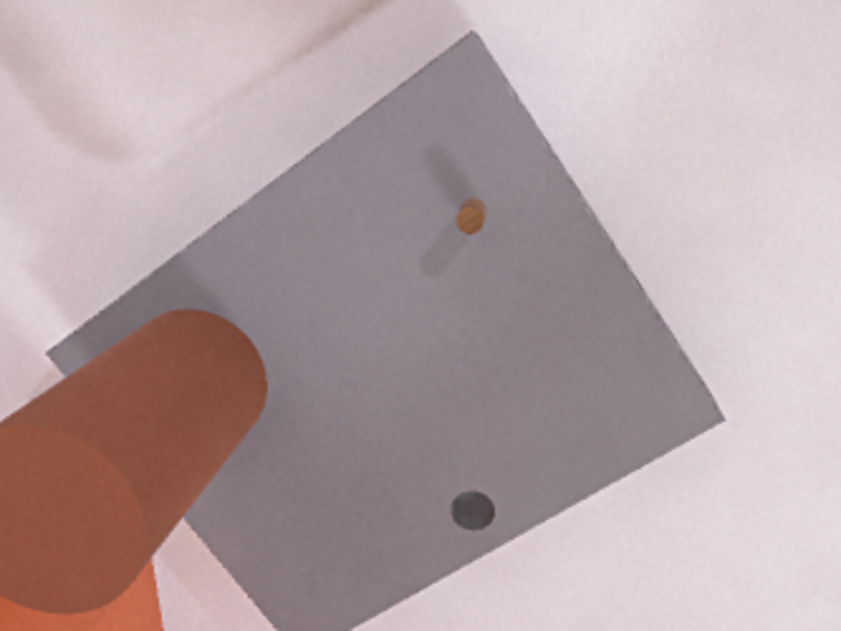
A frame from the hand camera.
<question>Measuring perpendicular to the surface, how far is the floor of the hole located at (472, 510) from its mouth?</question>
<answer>6 millimetres</answer>
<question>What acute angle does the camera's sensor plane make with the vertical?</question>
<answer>73 degrees</answer>
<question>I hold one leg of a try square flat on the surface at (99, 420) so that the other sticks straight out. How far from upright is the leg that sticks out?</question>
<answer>90 degrees</answer>
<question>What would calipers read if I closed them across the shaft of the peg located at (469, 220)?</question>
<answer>5 millimetres</answer>
